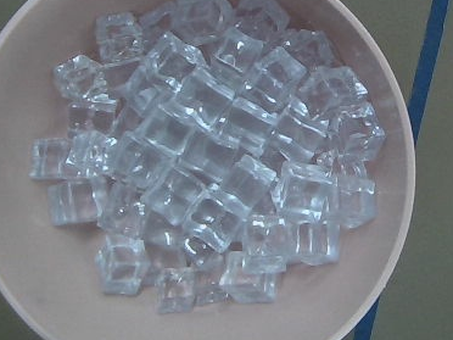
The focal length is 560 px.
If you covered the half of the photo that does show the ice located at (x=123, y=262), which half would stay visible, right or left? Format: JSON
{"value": "right"}

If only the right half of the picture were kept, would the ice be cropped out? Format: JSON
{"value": "yes"}

